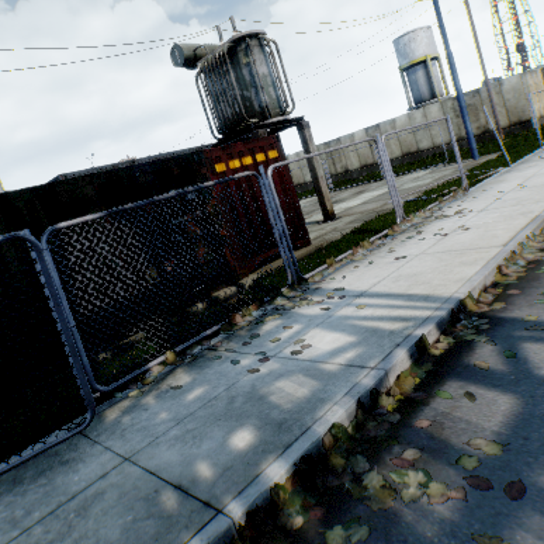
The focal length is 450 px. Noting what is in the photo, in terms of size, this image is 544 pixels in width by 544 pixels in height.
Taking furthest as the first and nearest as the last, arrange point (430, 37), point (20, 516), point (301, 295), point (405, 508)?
point (430, 37), point (301, 295), point (20, 516), point (405, 508)

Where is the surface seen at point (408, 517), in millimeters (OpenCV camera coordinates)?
(798, 1437, 2869)

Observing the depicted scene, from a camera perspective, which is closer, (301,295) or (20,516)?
(20,516)

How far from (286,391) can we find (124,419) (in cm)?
179

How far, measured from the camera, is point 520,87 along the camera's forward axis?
26825 mm

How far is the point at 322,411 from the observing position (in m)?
3.88

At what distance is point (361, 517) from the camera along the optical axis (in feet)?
9.74

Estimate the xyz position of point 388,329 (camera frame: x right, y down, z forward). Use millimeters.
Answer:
(1269, 605, 5101)

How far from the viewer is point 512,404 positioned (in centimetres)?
361

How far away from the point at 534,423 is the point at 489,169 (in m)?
15.2

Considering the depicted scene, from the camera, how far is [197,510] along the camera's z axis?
3135 mm

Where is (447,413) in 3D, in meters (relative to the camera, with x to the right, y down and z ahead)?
(1.36, 1.08, 3.72)

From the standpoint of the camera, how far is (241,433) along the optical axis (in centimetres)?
391

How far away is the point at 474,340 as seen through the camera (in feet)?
15.5

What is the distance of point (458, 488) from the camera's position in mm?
2975

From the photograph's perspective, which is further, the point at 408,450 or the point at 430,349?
the point at 430,349

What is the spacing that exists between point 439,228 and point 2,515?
836 centimetres

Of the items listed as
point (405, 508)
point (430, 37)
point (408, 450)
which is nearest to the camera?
point (405, 508)

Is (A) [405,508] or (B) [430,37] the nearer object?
(A) [405,508]

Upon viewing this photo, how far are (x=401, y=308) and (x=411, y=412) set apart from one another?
192cm

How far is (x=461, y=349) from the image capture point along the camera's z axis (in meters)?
4.64

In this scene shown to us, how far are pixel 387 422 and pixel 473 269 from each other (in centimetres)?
324

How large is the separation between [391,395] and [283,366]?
1250mm
